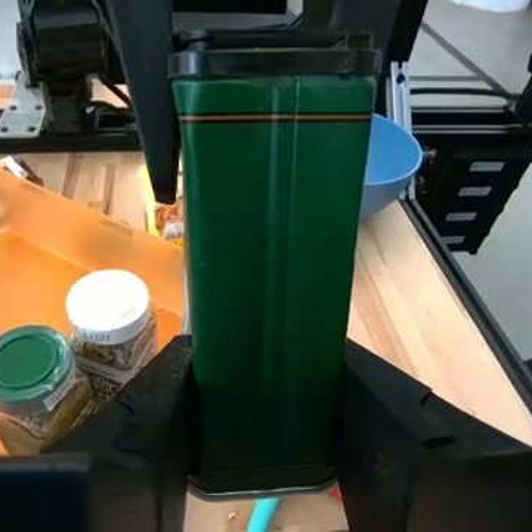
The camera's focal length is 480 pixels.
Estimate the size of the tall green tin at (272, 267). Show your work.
Real span ≈ 7.5 cm
Edge pixels: (270, 489), (275, 47)
Span in pixels = √((275 - 270)² + (489 - 47)²) = 442 px
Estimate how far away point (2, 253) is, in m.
0.436
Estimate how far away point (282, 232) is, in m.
0.074
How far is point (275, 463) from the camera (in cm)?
8.8
